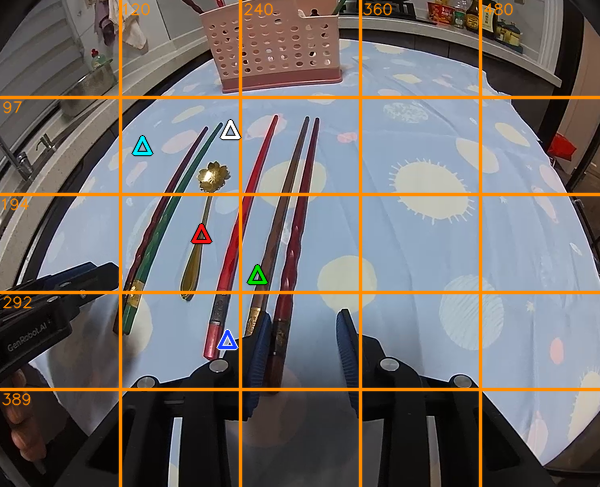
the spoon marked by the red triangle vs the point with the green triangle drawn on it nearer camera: point with the green triangle drawn on it
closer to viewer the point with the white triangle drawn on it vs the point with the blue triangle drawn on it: point with the blue triangle drawn on it
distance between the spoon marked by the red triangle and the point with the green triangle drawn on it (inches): 2.3
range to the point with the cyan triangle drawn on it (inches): 11.1
